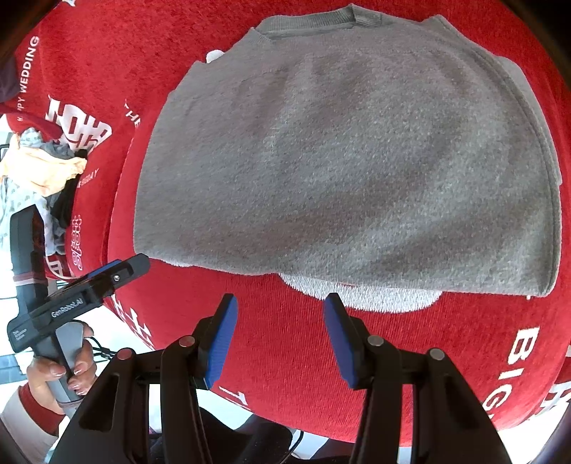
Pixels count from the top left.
depth from camera for pixel (343, 232)
Give it in inches. Roughly is fine. Tell me briefly.
5 inches or so.

Which of pixel (243, 141) and pixel (228, 62) is at the front, depth-wise? Answer in a sentence.
I'd say pixel (243, 141).

What is the distance between the camera and pixel (242, 166)? Give it in inches. Roughly is fine. Answer in a sentence.
The camera is 6 inches from pixel (242, 166).

